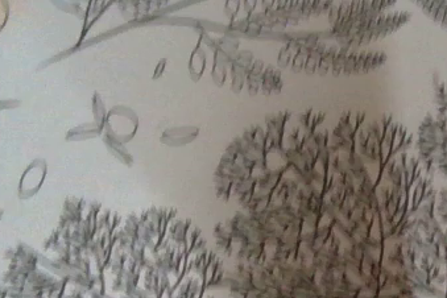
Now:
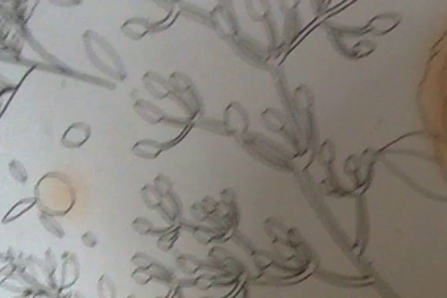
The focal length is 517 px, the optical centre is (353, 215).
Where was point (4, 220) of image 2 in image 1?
out of view
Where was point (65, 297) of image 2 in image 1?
out of view
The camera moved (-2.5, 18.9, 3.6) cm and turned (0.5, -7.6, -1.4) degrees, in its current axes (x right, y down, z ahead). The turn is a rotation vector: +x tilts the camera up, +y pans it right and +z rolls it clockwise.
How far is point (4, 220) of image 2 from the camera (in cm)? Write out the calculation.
Match in image 1: out of view, so can't triangulate
Estimated depth ~ 11.1 cm
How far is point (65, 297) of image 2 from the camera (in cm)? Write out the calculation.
Match in image 1: out of view, so can't triangulate
Estimated depth ~ 11.1 cm
